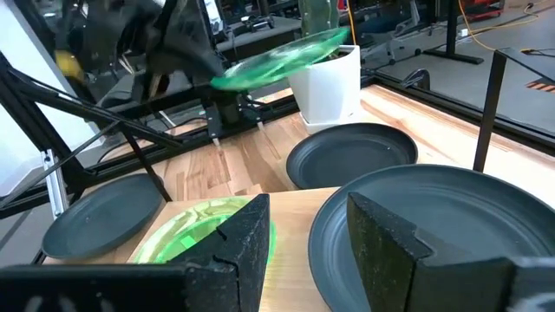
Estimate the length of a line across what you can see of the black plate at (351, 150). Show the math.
Physical size ≈ 20.0 cm
Opposite edges: (287, 172), (406, 134)
Size in pixels = √((406 − 287)² + (172 − 134)²) = 125 px
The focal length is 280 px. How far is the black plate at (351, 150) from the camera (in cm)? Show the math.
Depth = focal length × physical size / size in pixels = 280 × 20.0 / 125 = 44.8 cm
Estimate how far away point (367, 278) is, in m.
0.086
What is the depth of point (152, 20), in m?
0.317
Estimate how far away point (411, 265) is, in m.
0.061
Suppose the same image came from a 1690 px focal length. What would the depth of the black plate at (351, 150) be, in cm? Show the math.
Depth = focal length × physical size / size in pixels = 1690 × 20.0 / 125 = 270.4 cm
